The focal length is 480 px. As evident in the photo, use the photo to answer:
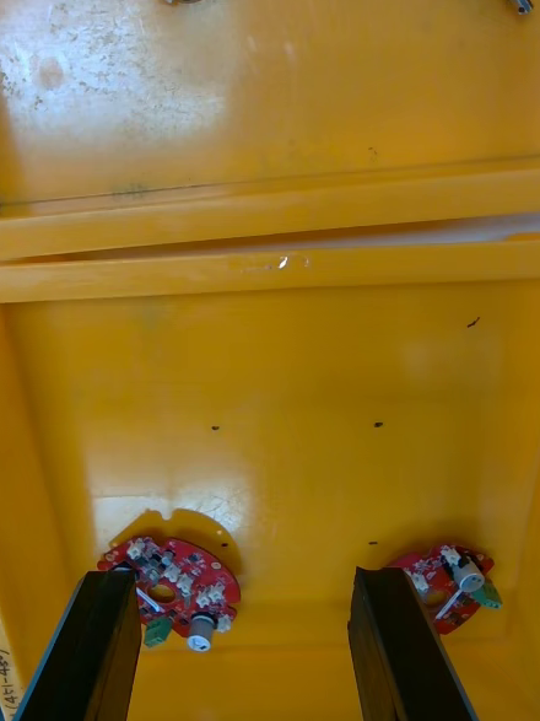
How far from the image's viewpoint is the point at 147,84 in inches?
8.60

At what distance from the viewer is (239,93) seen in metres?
0.222

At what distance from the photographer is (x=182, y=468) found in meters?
0.290

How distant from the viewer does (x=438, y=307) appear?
0.260 meters

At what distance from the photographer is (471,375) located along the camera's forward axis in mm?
275

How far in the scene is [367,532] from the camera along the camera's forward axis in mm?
311

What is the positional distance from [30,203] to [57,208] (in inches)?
0.56

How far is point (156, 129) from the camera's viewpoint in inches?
8.86

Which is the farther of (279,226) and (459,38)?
(459,38)

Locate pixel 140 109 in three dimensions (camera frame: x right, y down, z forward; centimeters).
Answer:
(-6.1, -11.8, 22.2)

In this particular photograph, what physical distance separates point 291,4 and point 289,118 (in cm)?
4.6

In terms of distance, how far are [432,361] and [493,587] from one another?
6.41 inches

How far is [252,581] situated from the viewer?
32.2 centimetres

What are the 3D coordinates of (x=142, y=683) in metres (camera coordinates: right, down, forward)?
(-0.087, 0.221, 0.325)

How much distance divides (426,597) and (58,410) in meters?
0.265

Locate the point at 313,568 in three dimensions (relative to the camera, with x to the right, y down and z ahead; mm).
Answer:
(29, 137, 320)

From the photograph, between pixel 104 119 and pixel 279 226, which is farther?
pixel 104 119

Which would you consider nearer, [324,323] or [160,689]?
[324,323]

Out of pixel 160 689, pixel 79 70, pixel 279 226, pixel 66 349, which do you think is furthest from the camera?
pixel 160 689

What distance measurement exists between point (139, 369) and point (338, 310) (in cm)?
11.4

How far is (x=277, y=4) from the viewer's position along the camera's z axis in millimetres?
210

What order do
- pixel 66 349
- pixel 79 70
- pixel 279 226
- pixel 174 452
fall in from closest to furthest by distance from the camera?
pixel 279 226 → pixel 79 70 → pixel 66 349 → pixel 174 452

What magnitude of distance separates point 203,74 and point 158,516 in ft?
0.813
